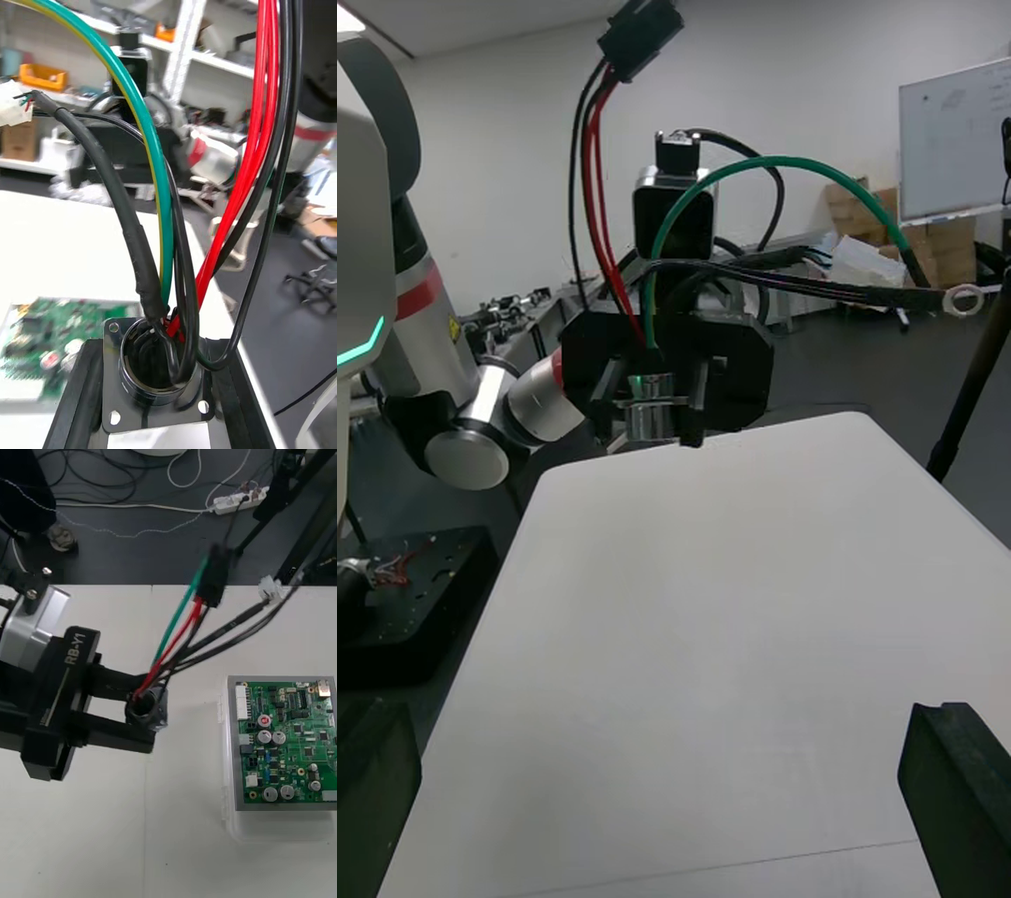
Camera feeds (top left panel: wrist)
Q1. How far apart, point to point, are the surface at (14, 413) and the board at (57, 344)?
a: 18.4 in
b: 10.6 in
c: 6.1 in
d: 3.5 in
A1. d

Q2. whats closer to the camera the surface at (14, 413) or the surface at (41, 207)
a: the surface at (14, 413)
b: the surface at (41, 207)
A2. a

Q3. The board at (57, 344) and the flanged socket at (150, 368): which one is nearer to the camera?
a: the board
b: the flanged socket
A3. b

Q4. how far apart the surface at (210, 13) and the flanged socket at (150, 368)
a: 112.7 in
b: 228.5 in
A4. a

